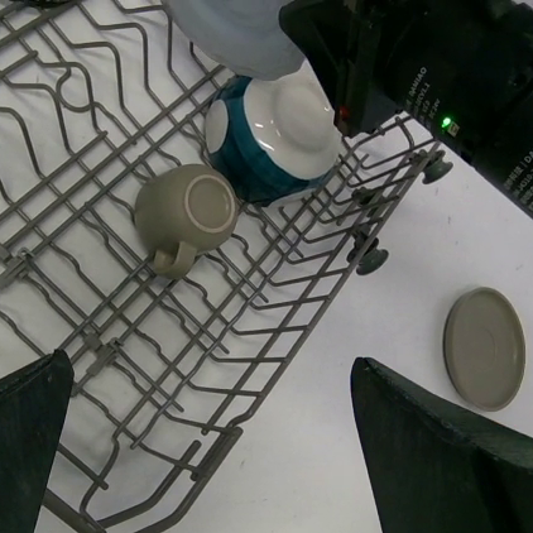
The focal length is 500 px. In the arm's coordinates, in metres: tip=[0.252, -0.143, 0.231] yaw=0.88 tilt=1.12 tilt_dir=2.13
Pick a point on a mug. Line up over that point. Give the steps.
Mug: at (187, 205)
Where the gripper would land: (47, 369)
Gap right in the image ≈ 0.069 m
Gap up in the image ≈ 0.109 m
Image right, in the arm's axes = (cos(yaw), sin(yaw)) = (cos(0.88), sin(0.88)) = (0.637, 0.771)
Image up, in the arm's axes = (-sin(yaw), cos(yaw)) = (-0.771, 0.637)
Move = gap right × image right + gap up × image up = 0.069 × (0.637, 0.771) + 0.109 × (-0.771, 0.637) = (-0.040, 0.123) m
New position = tip + move = (0.252, -0.143) + (-0.040, 0.123) = (0.212, -0.020) m
Distance to move = √((-0.040)² + 0.123²) = 0.129 m
Already lined up (within 0.02 m)? 0.129 ≥ 0.02, so no
